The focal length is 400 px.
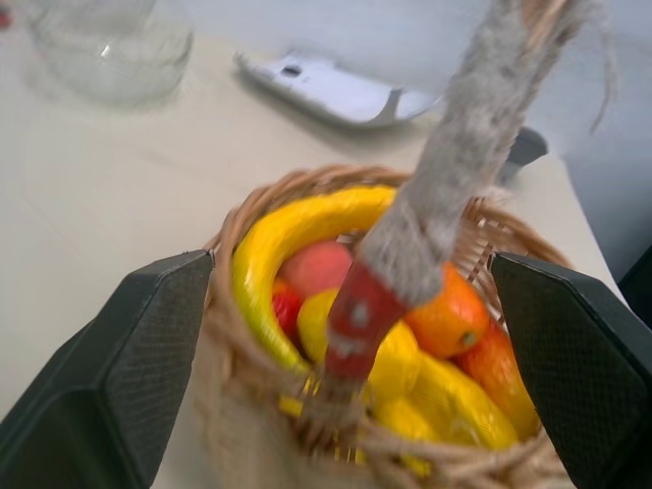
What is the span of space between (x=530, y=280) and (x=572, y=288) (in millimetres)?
13

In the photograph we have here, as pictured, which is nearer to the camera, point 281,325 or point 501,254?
point 501,254

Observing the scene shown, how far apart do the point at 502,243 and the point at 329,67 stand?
48.5 cm

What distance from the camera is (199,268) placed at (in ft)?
0.299

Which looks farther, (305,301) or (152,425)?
(305,301)

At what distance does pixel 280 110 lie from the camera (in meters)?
0.504

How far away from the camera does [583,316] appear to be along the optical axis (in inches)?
2.61

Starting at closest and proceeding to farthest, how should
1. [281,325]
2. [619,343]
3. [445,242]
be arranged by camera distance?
1. [619,343]
2. [445,242]
3. [281,325]

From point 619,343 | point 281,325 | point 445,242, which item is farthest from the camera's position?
point 281,325

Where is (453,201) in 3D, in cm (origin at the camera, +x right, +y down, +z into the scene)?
(3.1, -1.0, 9.3)

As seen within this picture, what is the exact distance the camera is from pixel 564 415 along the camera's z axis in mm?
71

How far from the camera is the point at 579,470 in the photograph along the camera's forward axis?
0.066 meters

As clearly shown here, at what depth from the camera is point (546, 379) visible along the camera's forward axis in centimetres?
7.6

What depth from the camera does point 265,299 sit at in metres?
0.176

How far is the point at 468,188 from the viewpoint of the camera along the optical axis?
0.304 feet

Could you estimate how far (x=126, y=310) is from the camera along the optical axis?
0.064m

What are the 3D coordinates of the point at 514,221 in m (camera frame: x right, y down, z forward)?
(0.122, -0.014, 0.252)

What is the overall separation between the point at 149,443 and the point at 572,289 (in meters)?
0.077

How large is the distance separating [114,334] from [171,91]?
1.520 feet

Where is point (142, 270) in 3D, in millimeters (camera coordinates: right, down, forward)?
(-34, 5, 77)

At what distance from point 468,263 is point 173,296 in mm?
223
